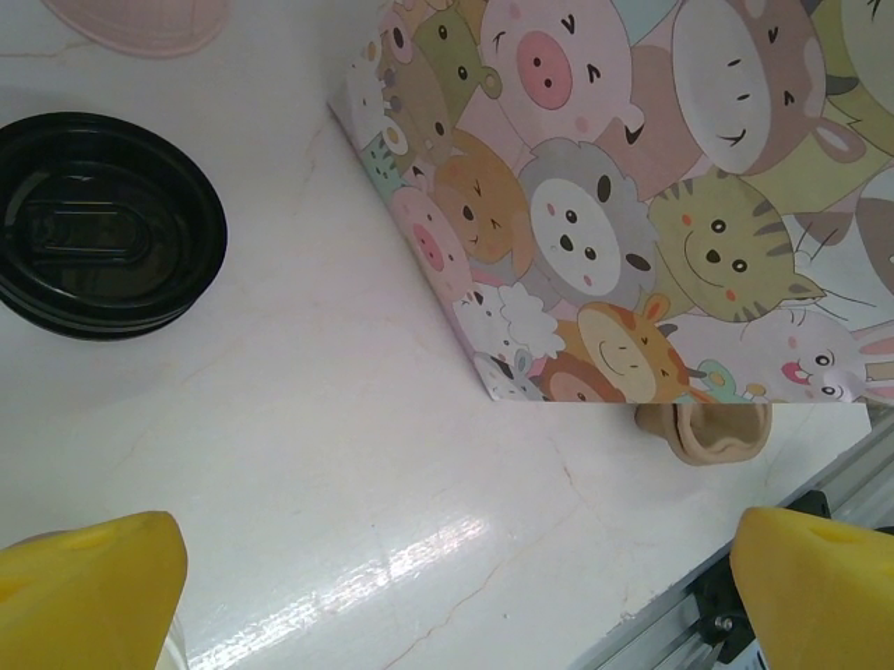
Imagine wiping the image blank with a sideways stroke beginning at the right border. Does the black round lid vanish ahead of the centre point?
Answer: No.
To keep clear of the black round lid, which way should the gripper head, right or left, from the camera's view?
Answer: Right.
